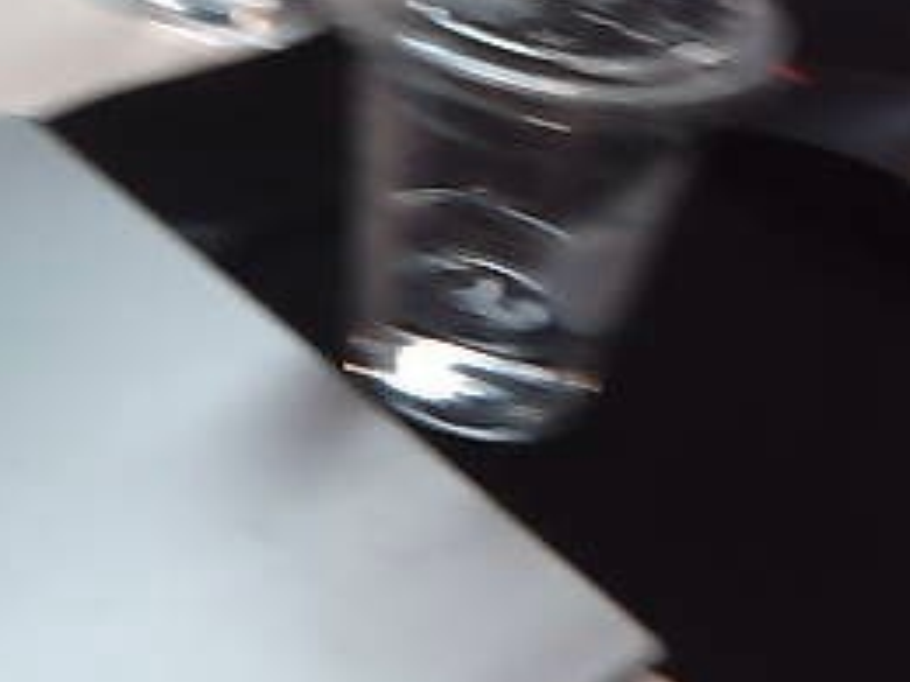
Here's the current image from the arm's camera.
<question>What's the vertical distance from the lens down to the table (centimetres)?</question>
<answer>25.8</answer>
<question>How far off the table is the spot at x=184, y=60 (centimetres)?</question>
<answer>0.0</answer>
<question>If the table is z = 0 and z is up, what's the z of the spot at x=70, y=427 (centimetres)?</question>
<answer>1.9</answer>
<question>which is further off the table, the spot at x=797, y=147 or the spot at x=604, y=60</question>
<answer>spot at x=604, y=60</answer>
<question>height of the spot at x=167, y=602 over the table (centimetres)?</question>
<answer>1.9</answer>
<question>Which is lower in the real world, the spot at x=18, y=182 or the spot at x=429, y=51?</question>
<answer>spot at x=18, y=182</answer>
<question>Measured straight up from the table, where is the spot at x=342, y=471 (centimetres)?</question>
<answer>1.9</answer>
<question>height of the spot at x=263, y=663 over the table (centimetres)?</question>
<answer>1.9</answer>
